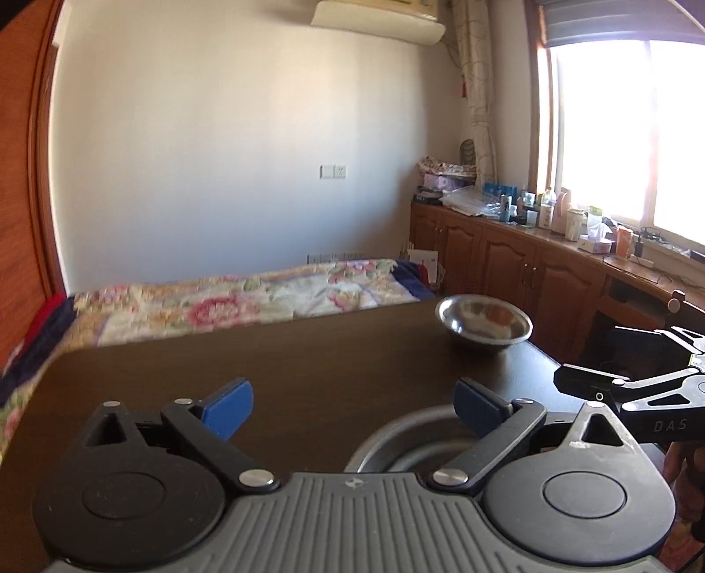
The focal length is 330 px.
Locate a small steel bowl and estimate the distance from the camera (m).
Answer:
(483, 321), 0.454 m

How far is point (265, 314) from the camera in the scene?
1.062m

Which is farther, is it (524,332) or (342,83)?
(342,83)

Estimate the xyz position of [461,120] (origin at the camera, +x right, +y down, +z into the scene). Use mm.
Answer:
(779, -1403, 2113)

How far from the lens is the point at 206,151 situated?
1665 millimetres

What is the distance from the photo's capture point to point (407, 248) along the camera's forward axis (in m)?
2.350

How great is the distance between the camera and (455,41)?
176.6 centimetres

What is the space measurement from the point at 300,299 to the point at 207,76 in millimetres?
1558

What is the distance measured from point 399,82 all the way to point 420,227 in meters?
1.060

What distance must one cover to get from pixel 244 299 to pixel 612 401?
116.6 cm

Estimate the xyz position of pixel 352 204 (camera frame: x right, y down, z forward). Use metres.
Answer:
(-0.042, -0.679, 2.123)

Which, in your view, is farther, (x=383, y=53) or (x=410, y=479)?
(x=383, y=53)

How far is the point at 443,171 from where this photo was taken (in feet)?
6.362

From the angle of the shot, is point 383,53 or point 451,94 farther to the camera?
point 451,94

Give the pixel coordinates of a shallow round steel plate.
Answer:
(396, 445)

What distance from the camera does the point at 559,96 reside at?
4.575ft

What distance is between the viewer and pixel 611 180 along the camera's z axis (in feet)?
4.117

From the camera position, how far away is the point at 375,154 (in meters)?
2.038

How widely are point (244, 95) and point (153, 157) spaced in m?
0.664
